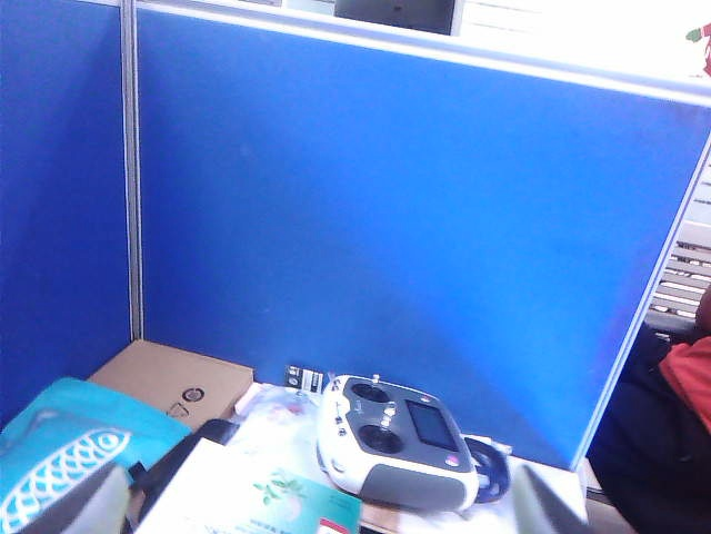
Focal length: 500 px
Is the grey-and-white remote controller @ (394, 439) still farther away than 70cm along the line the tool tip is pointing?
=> nope
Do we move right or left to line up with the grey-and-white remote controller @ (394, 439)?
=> right
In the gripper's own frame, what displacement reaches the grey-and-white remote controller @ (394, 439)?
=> right: 3.6cm / down: 30.6cm / forward: 28.6cm
